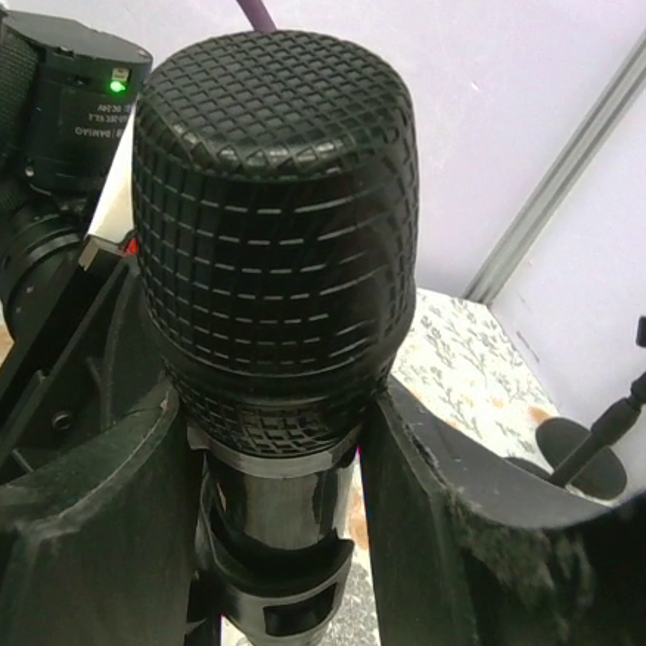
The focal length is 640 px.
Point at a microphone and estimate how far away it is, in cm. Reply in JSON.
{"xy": [276, 140], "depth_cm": 8.3}
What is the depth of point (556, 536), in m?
0.043
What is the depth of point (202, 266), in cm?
9.1
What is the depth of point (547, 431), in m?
0.737
